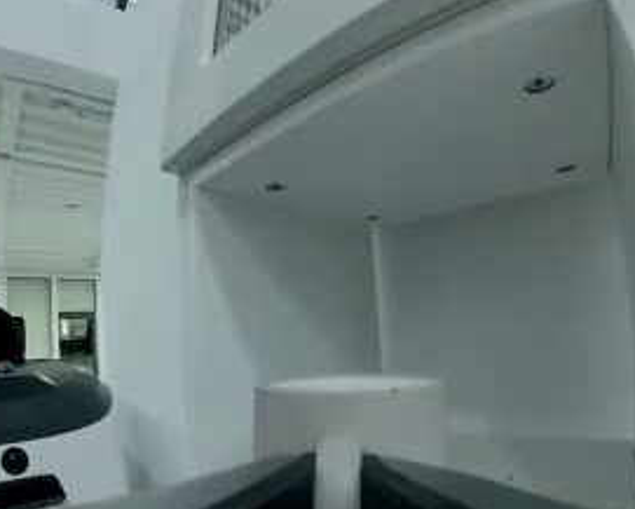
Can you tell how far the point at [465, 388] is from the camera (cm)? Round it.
The point at [465, 388] sits about 33 cm away.
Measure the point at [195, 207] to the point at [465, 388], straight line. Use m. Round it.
It's about 0.30 m.
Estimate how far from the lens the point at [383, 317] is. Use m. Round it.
Estimated at 0.39 m.
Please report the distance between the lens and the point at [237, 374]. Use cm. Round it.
Approximately 25 cm.
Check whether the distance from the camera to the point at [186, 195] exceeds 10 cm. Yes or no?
Yes
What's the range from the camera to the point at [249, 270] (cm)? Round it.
28 cm from the camera.
